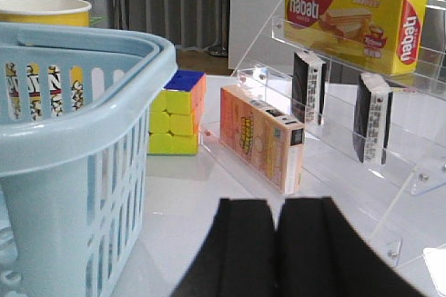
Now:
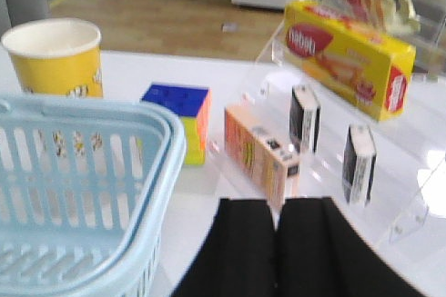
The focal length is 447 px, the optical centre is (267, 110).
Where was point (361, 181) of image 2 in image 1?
[377, 128]
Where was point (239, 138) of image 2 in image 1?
[237, 117]
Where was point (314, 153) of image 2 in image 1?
[319, 123]
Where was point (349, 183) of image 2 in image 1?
[363, 135]
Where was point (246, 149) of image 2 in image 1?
[244, 128]
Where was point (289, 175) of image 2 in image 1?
[293, 143]
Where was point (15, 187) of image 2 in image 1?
out of view
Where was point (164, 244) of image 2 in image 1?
[149, 218]
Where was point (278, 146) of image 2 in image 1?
[281, 114]
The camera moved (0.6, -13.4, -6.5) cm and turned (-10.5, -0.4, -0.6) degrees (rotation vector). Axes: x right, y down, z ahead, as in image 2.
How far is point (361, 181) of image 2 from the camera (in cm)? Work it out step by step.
In image 1: (377, 128)
Lens distortion: small
Without the rotation = (377, 128) rotated by (10.5, 0.4, 0.6) degrees = (382, 47)
Shift in y = 47 - 181 = -134 px
Pixels from centre = 47 - 110 = -63 px
Depth = (focal length * move down - pixels from centre * move ahead) / shift = (447 * (-13.4) - (-63) * (-6.5)) / (-134) = (-5989.8 - 409.5) / (-134) = -6399.3 / (-134) = 47.8 cm
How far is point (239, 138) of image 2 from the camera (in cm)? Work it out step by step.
In image 1: (237, 117)
Lens distortion: small
Without the rotation = (237, 117) rotated by (10.5, 0.4, 0.6) degrees = (240, 34)
Shift in y = 34 - 138 = -104 px
Pixels from centre = 34 - 110 = -76 px
Depth = (focal length * move down - pixels from centre * move ahead) / shift = (447 * (-13.4) - (-76) * (-6.5)) / (-104) = (-5989.8 - 494) / (-104) = -6483.8 / (-104) = 62.3 cm
